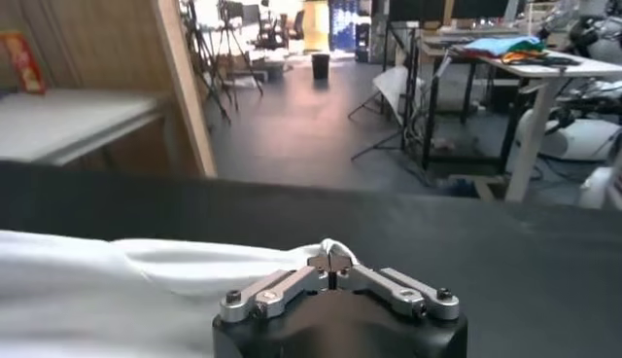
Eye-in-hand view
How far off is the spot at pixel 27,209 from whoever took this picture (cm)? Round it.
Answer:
47 centimeters from the camera.
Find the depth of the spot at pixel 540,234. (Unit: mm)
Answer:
That's 369 millimeters.
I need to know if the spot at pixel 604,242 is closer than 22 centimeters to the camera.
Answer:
No.
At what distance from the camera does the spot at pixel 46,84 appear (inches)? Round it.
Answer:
54 inches, roughly.
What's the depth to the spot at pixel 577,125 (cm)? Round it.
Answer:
Around 212 centimeters.
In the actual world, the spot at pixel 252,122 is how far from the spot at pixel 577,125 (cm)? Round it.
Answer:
Roughly 269 centimeters.
